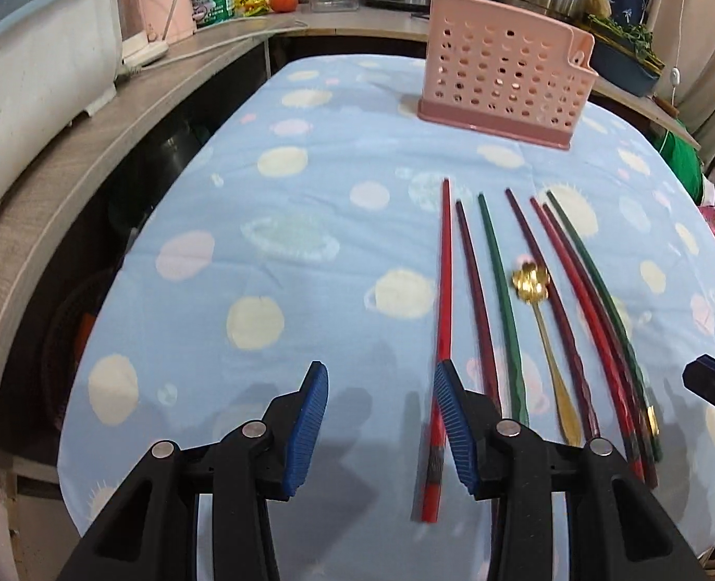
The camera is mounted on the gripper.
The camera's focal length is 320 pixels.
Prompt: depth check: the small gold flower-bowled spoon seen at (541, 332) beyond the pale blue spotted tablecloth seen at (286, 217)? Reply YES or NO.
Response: NO

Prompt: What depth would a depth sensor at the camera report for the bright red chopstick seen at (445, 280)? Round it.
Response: 19 cm

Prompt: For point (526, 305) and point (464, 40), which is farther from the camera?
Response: Point (464, 40)

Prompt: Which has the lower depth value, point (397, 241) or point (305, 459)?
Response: Point (305, 459)

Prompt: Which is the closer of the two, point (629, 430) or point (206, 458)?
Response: Point (206, 458)

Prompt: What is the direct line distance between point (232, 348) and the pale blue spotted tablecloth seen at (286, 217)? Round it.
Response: 10 cm

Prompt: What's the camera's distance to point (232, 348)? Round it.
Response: 17 cm

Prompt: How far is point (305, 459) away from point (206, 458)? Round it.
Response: 3 cm

